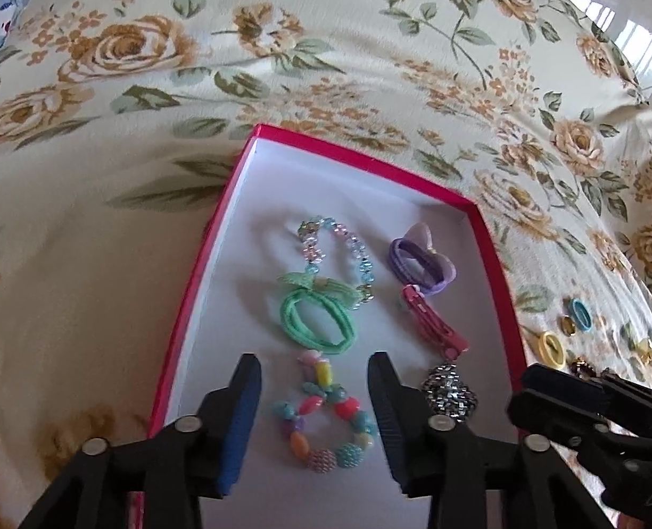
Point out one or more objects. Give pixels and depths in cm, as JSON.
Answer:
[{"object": "red-rimmed box", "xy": [490, 257], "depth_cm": 25.4}]

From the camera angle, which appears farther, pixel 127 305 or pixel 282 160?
pixel 282 160

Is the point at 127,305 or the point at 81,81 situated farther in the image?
the point at 81,81

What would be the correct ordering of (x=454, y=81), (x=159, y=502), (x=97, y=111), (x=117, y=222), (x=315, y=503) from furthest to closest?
(x=454, y=81) → (x=97, y=111) → (x=117, y=222) → (x=315, y=503) → (x=159, y=502)

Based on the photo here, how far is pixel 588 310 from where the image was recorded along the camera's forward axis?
299 mm

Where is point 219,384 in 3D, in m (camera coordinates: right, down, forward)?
(-0.052, 0.058, 0.146)

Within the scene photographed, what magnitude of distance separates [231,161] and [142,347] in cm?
16.0

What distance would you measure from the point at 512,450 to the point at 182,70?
43.3 cm

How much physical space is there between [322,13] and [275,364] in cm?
45.4

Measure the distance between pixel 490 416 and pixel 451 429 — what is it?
0.147 meters

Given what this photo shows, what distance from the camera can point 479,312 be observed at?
0.234 meters

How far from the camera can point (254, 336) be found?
16.8cm

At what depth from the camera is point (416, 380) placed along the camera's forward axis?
18.4cm

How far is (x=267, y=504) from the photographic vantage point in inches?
4.66

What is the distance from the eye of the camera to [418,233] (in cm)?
23.4

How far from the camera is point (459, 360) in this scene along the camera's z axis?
20.4cm

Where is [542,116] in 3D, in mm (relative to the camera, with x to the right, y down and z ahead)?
(443, -306, 514)

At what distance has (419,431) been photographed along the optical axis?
7.5 cm
